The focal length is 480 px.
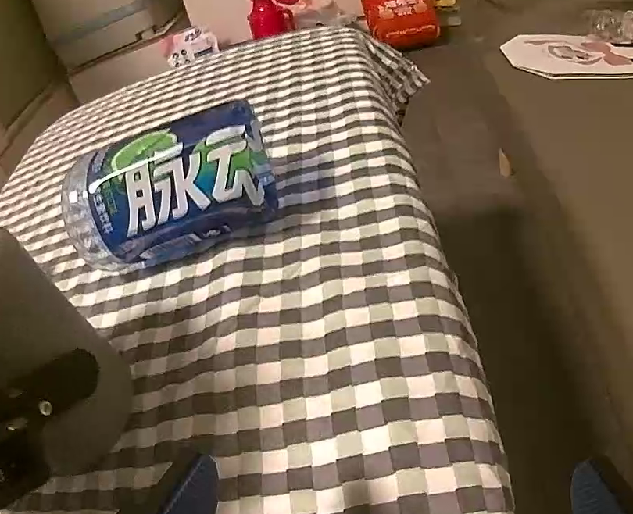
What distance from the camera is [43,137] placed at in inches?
20.14

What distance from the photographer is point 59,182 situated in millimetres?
402

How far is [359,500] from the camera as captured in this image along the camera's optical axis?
0.151 meters

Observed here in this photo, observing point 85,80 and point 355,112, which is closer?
point 355,112

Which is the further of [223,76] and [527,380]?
[527,380]

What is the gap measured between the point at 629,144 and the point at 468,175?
53.1 cm

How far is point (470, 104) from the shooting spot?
131.2cm

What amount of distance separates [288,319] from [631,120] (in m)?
0.659

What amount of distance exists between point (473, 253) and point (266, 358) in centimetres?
77.9

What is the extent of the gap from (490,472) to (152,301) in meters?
0.190

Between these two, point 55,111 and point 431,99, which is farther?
point 55,111

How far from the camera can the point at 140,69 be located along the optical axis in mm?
1760

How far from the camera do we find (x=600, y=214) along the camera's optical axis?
0.493 m

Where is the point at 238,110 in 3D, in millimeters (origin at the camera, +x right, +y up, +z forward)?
(-41, 74, 235)

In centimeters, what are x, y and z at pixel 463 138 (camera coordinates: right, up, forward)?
(37.1, 31.7, 119.5)

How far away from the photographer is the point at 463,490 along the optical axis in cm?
14.3

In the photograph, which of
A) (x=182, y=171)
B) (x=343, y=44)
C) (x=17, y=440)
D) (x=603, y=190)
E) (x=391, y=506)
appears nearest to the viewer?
(x=17, y=440)

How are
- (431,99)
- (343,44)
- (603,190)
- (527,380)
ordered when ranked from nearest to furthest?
(343,44)
(603,190)
(527,380)
(431,99)

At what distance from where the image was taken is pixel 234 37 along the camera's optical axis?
5.863 ft

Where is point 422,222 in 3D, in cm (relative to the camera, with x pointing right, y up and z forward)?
(5.4, 1.8, 24.4)

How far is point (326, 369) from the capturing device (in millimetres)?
192

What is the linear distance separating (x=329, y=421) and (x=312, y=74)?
0.317 metres

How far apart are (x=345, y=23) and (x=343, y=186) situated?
1.547 meters
